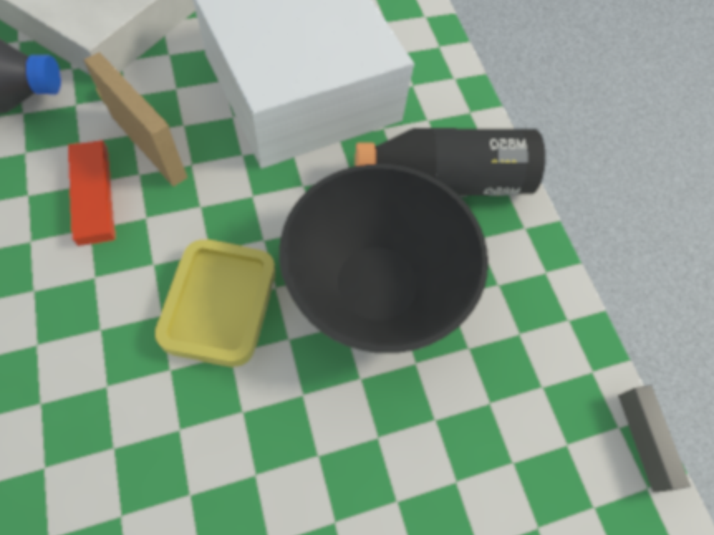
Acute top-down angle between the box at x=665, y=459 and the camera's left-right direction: 81 degrees
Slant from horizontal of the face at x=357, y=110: 90 degrees
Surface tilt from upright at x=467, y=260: 25 degrees
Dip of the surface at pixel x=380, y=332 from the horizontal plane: 47 degrees
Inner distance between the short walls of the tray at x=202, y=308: 2.9 inches
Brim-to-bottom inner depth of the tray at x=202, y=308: 0.3 inches
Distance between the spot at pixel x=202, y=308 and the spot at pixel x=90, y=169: 5.9 inches
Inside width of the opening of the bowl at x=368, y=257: 5.3 inches
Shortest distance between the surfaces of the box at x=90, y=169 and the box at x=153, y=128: 0.8 inches
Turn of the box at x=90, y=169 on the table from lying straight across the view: 76 degrees
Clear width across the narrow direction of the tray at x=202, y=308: 2.1 inches
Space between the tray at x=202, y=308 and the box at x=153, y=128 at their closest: 2.5 inches
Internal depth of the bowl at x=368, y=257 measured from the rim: 2.2 inches
